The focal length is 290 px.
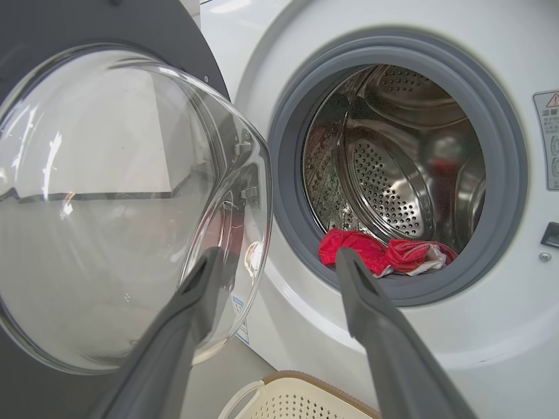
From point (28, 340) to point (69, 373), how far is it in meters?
0.04

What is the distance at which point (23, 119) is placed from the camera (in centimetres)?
14.2

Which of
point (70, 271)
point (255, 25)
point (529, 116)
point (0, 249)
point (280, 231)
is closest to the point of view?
point (0, 249)

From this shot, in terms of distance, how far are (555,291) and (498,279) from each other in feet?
0.14

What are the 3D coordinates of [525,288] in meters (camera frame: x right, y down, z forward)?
(0.225, 0.072, 0.260)

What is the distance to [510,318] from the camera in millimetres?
275

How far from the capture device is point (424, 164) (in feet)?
2.03

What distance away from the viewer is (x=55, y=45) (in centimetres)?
15.5

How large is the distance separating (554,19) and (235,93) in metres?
0.34

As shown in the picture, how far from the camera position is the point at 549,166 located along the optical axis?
225 millimetres

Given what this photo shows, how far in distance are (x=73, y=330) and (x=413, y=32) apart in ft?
1.16

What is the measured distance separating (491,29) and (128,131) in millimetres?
288

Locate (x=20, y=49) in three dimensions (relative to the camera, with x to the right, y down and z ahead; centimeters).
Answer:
(-13.9, -8.6, 14.2)

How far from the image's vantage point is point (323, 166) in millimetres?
651

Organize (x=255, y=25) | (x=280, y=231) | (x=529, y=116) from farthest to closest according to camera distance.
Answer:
(x=280, y=231), (x=255, y=25), (x=529, y=116)

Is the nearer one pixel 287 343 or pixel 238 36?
pixel 238 36

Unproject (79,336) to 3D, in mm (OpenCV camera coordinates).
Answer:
(-121, 77, 166)

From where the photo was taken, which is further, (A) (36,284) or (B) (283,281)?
(B) (283,281)

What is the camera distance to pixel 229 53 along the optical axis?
1.334 ft

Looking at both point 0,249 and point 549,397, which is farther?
point 549,397

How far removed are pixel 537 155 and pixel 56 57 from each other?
0.35 m

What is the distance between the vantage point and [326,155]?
0.65 m

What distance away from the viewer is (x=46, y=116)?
15.1cm
